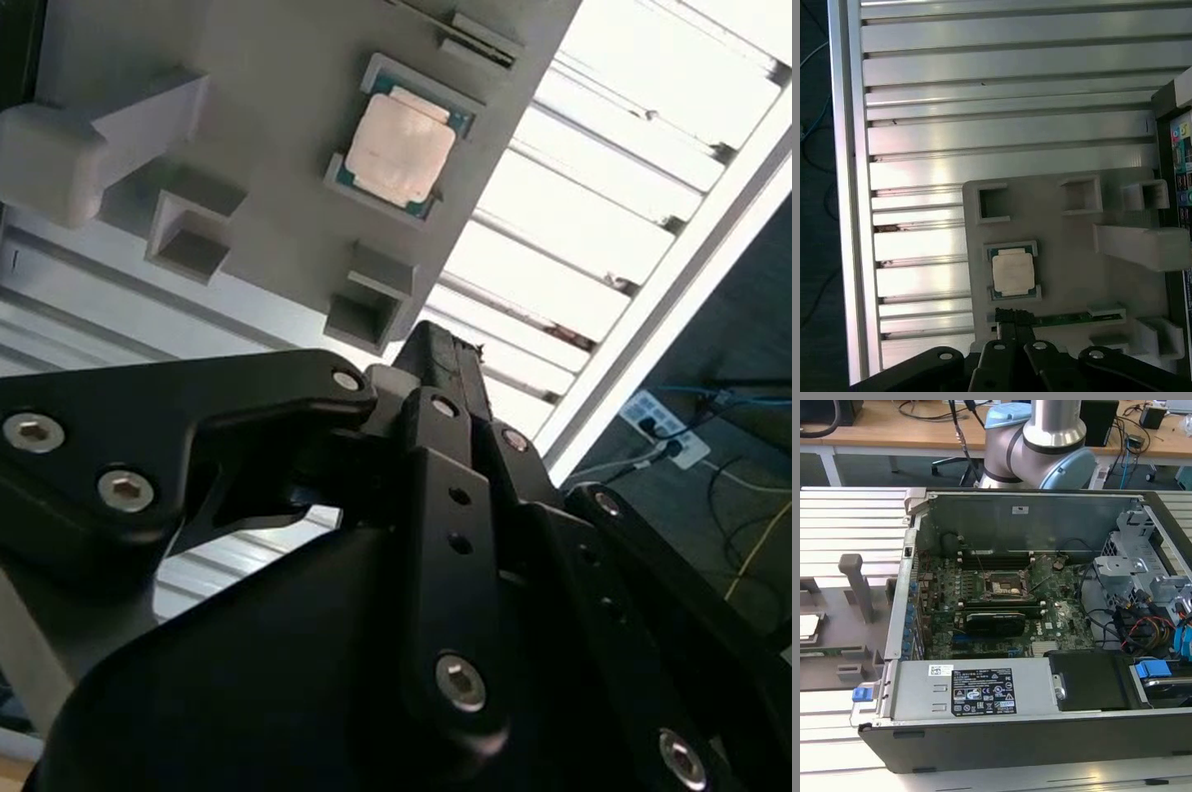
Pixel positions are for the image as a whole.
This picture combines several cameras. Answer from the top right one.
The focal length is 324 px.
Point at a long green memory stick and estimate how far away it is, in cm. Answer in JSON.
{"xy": [1069, 316], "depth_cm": 35.0}
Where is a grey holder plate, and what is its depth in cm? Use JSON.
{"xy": [1060, 229], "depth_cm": 35.8}
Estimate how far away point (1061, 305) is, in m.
0.355
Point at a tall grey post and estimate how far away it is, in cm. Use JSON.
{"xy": [1142, 245], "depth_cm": 23.9}
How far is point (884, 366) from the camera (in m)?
0.352
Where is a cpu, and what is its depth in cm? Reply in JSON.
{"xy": [1013, 272], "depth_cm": 34.0}
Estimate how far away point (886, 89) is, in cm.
36.7
